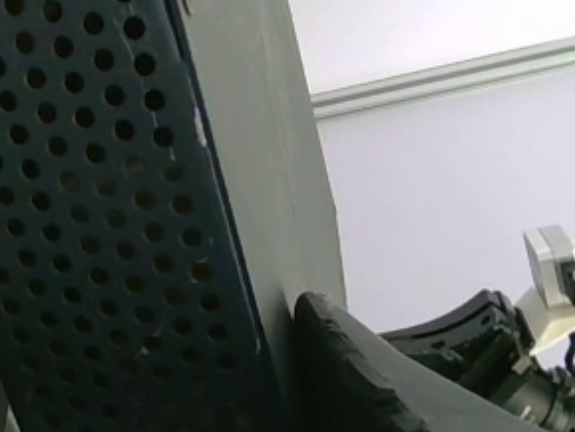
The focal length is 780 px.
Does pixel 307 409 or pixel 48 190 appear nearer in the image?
pixel 48 190

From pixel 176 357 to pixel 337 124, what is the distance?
0.971 meters

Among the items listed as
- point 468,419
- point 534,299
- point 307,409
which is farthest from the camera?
point 534,299

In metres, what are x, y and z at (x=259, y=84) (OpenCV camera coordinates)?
(-0.007, -0.030, 0.179)

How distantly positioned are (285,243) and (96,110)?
0.068 m

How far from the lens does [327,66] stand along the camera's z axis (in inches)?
38.85

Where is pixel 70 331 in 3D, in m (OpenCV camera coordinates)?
(-0.033, 0.017, 0.113)

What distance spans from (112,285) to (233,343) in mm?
19

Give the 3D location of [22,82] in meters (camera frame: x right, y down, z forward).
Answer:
(-0.036, -0.018, 0.101)

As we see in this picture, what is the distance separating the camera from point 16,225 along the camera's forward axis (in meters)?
0.109

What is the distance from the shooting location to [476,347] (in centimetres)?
50.3

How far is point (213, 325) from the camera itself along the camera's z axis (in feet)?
0.368

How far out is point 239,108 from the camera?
0.138 meters

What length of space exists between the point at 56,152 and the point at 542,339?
1.479 ft

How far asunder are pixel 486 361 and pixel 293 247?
35.5cm

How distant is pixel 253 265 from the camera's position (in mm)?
116

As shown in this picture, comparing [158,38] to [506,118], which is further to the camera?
[506,118]

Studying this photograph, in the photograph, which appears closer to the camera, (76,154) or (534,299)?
(76,154)

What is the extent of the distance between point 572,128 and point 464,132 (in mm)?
130

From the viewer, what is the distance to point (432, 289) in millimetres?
1025

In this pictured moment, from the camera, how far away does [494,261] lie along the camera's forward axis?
3.357 feet

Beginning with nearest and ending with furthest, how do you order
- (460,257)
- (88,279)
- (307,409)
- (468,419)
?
(468,419) < (88,279) < (307,409) < (460,257)

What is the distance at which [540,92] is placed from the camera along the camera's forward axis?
3.465 ft
